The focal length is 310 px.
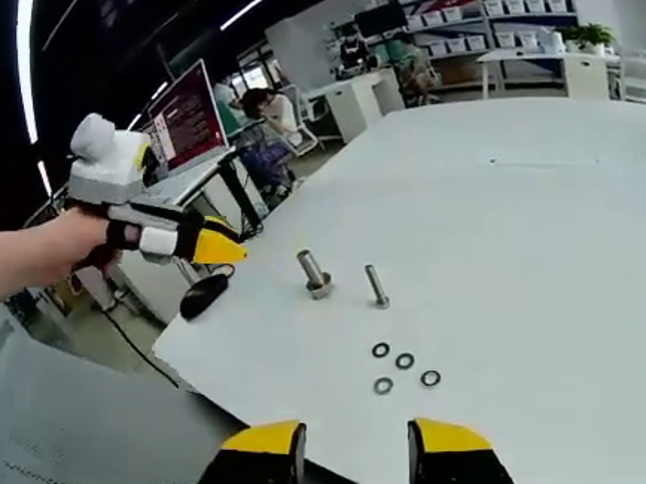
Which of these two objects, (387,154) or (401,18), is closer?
(387,154)

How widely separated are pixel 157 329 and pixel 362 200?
1.830m

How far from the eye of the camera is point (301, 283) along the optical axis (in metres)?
0.458

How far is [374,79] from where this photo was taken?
12.780 ft

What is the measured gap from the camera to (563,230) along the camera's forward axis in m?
0.323

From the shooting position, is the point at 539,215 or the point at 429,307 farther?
the point at 539,215

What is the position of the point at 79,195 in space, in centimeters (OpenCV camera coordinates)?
(-22.0, -5.0, 21.7)

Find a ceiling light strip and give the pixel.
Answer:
(26, 23)

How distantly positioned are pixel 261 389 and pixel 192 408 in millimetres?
101

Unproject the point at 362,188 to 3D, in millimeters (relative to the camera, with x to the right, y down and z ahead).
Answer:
(83, -116, 656)

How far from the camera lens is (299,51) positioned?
473.3 centimetres

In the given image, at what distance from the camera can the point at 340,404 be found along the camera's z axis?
0.270m

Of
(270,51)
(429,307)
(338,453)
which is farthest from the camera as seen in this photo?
(270,51)

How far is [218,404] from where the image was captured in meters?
0.326

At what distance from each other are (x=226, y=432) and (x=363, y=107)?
411.8 centimetres

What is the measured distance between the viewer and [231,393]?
0.333 metres

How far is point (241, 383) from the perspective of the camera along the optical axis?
341mm

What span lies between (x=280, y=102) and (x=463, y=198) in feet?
8.461
